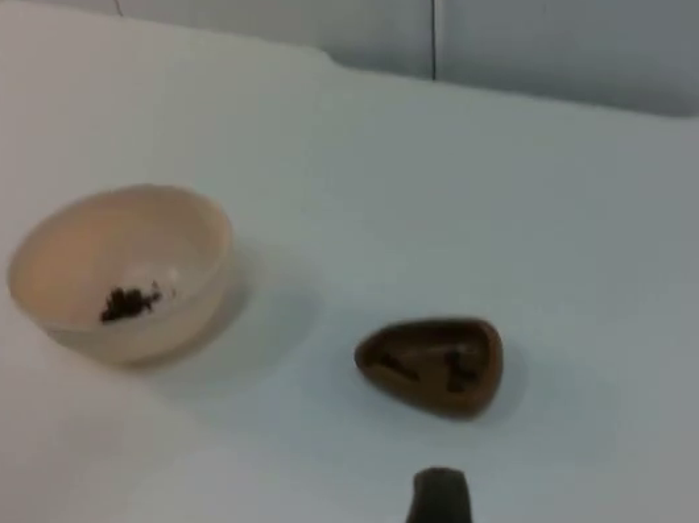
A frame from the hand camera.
In reality, the bowl is 13.9 centimetres wide.
The range from the camera to the bowl is 59.7 centimetres.
A grasp on the cup requires a jaw opening of about 8.9 centimetres.
The depth of the cup is 52.6 centimetres.
